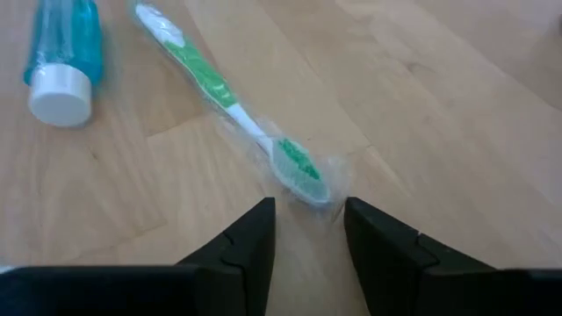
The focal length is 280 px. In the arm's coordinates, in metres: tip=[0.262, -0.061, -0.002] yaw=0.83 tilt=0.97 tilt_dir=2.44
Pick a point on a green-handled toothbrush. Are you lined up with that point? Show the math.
Green-handled toothbrush: at (295, 170)
Where the gripper would land if lowered vertically: (309, 214)
Error right in the picture ≈ -0.006 m
Error up in the picture ≈ 0.019 m
Picture right, in the arm's axes = (cos(yaw), sin(yaw)) = (cos(0.83), sin(0.83)) = (0.675, 0.738)
Picture up, in the arm's axes = (-sin(yaw), cos(yaw)) = (-0.738, 0.675)
Move = error right * picture right + error up * picture up = -0.006 * (0.675, 0.738) + 0.019 * (-0.738, 0.675) = (-0.018, 0.008) m
New position = tip + move = (0.262, -0.061) + (-0.018, 0.008) = (0.244, -0.053) m
Distance to move = sqrt((-0.018)^2 + 0.008^2) = 0.01970 m
Lined up (within 0.02 m)? 0.01970 < 0.02, so yes
